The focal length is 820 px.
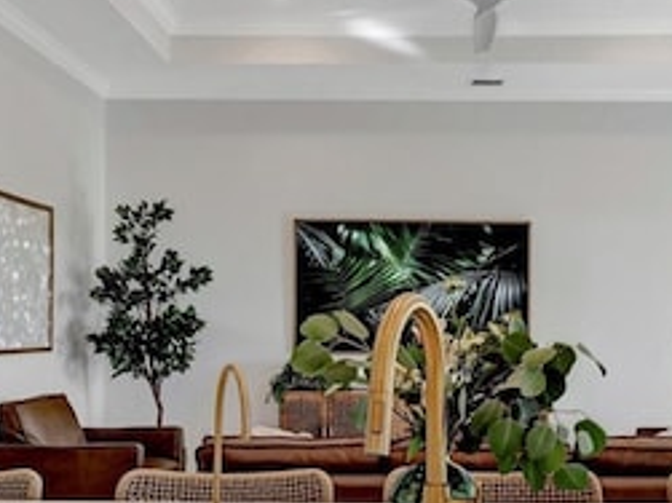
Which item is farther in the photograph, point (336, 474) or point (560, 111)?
point (560, 111)

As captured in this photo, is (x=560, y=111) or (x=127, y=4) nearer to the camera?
(x=127, y=4)

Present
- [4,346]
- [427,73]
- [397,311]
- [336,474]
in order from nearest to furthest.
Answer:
[397,311]
[336,474]
[4,346]
[427,73]

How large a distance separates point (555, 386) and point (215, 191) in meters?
5.07

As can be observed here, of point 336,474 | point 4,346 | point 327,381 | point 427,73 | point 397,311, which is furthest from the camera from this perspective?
point 427,73

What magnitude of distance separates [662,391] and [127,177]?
4118 mm

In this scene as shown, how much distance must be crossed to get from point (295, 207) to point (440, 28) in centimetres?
166

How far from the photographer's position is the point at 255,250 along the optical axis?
5.95 m

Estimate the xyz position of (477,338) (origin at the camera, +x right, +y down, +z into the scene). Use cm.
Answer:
(22, 14, 123)

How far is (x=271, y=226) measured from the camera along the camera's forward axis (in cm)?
596

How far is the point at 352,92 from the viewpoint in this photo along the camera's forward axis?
19.1 feet

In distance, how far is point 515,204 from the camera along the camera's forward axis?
5837 mm

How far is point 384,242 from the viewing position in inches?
231

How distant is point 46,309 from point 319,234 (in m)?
1.89

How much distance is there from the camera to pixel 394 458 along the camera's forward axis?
286cm

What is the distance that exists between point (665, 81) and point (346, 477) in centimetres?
388

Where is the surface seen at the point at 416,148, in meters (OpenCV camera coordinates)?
(0.60, -0.73, 5.93)

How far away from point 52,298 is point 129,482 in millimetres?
3498

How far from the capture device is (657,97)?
568cm

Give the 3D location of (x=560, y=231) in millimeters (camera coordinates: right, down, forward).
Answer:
(1634, -136, 5780)

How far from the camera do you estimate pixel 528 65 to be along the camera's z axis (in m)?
5.14

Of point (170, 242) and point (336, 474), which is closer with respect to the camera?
point (336, 474)

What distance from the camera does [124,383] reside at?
5915 millimetres
